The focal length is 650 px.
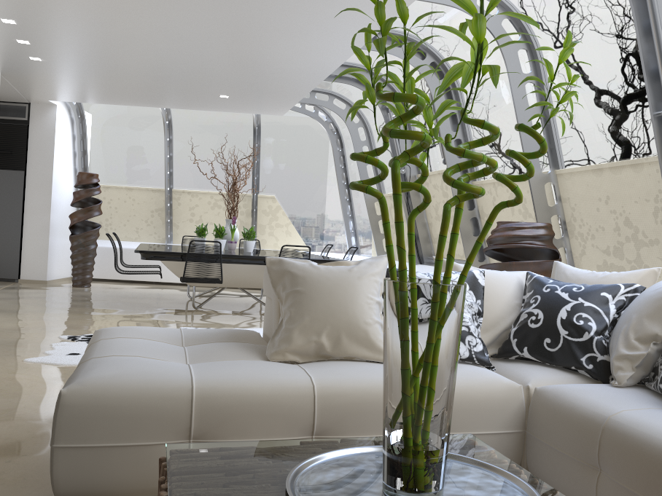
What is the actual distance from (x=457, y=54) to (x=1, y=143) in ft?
25.1

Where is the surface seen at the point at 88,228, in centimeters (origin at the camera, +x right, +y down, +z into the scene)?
(-394, -32, 1060)

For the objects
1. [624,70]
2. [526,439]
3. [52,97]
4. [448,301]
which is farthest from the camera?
[52,97]

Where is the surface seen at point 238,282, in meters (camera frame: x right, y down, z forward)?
(-1.16, 0.44, 8.17)

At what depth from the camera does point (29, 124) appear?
34.4 ft

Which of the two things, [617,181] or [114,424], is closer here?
[114,424]

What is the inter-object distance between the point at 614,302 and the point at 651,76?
6.15 ft

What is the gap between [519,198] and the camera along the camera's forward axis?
1.48 meters

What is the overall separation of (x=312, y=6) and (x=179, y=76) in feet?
10.6

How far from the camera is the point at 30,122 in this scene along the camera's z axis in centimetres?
1050

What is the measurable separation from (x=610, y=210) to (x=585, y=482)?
323cm

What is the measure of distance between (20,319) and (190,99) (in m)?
4.09

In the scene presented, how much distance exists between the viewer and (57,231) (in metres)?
10.8

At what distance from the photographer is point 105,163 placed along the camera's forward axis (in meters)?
11.6

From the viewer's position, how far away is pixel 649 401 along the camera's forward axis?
2424 mm

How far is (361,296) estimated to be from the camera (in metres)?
2.95

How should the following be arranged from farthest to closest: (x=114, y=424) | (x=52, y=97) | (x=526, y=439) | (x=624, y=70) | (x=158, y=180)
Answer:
(x=158, y=180), (x=52, y=97), (x=624, y=70), (x=526, y=439), (x=114, y=424)

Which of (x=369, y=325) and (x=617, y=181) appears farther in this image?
(x=617, y=181)

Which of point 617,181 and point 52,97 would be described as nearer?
point 617,181

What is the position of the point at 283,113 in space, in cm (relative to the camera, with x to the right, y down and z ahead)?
(-74, -209, 1000)

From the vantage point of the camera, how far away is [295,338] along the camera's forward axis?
2868 mm

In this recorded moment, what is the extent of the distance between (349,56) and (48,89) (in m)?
4.99

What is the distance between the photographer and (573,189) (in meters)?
5.44
